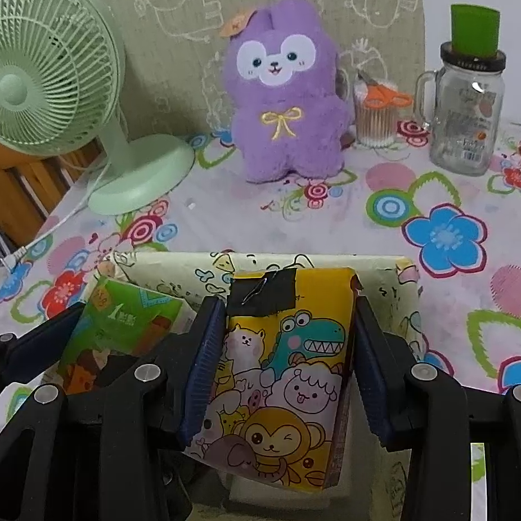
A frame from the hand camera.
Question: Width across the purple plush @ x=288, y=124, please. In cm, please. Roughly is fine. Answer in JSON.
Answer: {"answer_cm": 12}

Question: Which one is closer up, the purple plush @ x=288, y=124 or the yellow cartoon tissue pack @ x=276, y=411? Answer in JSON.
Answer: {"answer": "yellow cartoon tissue pack"}

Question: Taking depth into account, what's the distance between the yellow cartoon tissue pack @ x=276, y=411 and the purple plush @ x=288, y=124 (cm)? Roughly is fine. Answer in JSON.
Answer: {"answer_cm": 31}

